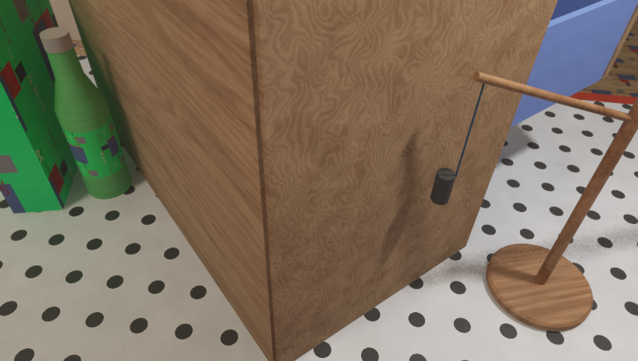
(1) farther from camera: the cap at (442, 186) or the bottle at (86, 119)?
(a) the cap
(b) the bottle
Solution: b
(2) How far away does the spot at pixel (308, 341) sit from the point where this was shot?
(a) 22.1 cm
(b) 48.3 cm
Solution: b
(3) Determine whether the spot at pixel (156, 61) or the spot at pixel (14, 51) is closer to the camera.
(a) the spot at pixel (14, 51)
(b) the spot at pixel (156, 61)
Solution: b
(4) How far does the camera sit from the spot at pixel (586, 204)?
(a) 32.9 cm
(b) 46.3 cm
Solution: b
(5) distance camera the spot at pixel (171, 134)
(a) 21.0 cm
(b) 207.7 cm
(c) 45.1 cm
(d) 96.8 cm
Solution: c
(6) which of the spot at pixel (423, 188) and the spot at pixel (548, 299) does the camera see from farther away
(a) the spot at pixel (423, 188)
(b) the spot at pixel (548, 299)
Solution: b
